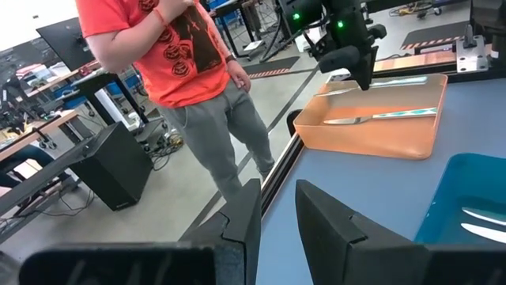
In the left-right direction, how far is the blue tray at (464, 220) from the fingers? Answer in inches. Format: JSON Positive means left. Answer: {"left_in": -9.9}
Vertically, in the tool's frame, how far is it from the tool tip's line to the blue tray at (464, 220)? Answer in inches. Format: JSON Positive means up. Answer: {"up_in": -5.6}
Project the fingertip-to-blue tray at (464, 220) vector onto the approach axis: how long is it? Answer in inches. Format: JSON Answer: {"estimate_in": 6.7}
